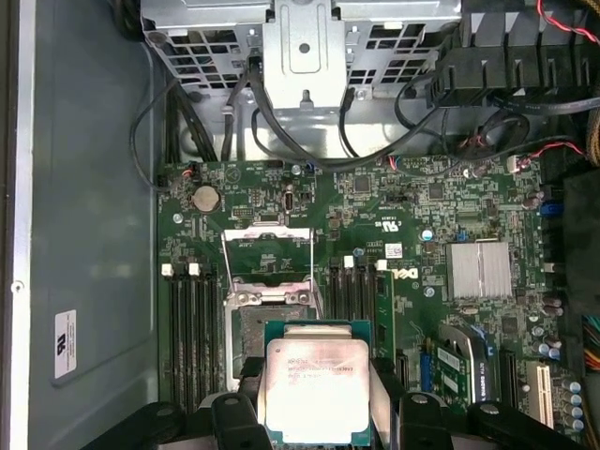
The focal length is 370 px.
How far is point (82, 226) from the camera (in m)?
0.193
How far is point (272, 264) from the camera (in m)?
0.290
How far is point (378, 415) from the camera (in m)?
0.134
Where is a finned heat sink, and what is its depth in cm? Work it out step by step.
Pixel: (479, 271)
Edge pixels: (448, 273), (510, 269)
Span in the image = √((510 − 448)² + (273 − 269)²) = 62 px
True span ≈ 4.6 cm
Distance from the camera = focal length × true span / span in the image = 370 × 4.6 / 62 = 27.5 cm
